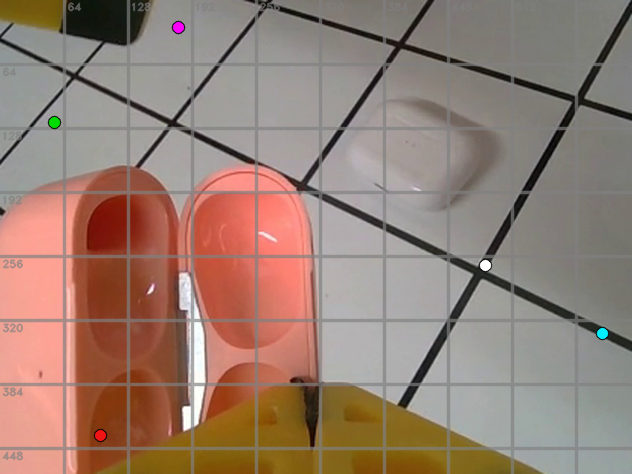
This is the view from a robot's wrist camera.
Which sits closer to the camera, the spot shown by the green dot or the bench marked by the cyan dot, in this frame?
The bench marked by the cyan dot

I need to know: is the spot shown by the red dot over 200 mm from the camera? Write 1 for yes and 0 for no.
0

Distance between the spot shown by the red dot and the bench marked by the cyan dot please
211 mm

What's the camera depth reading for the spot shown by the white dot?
264 mm

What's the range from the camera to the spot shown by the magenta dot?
387 mm

